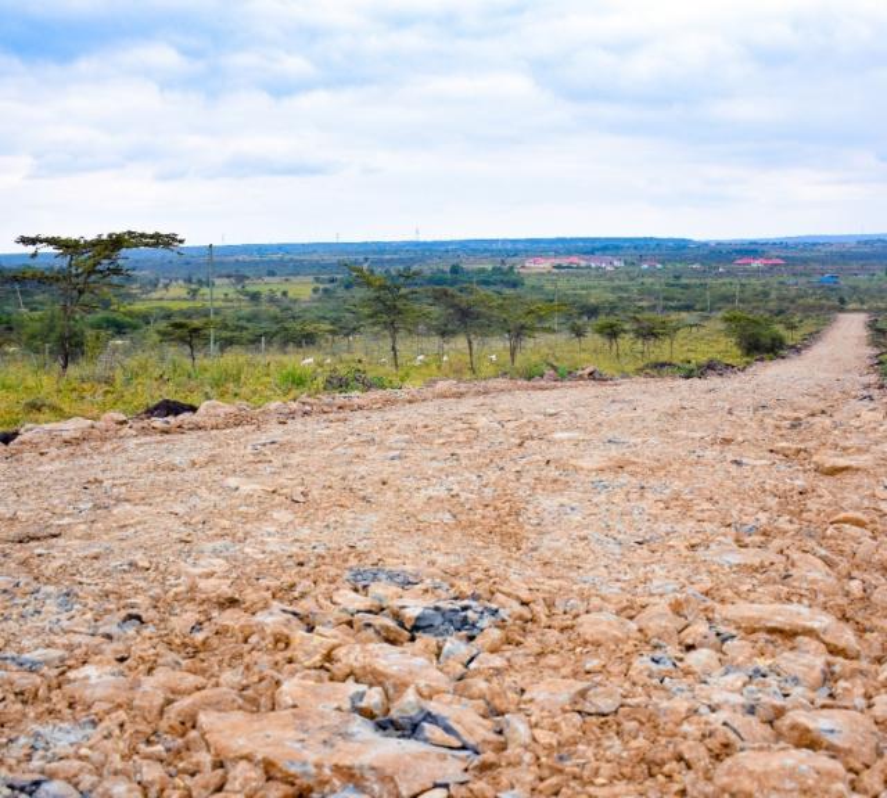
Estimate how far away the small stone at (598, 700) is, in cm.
269.7
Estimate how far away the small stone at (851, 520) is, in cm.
455.1
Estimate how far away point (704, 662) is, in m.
2.961
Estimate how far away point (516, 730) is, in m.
2.535
